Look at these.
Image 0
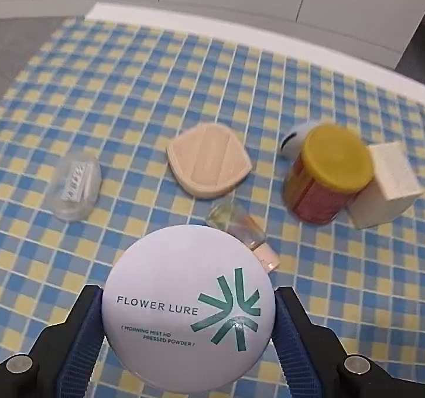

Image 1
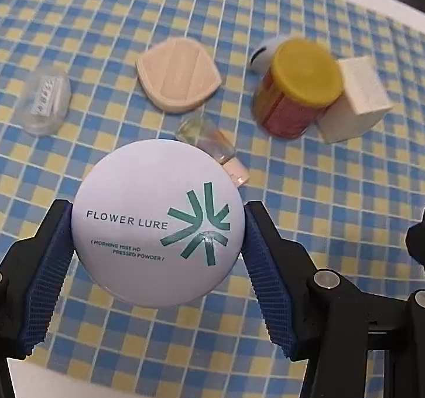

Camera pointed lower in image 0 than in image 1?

No.

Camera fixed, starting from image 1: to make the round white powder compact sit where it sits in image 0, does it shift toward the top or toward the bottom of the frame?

Toward the bottom.

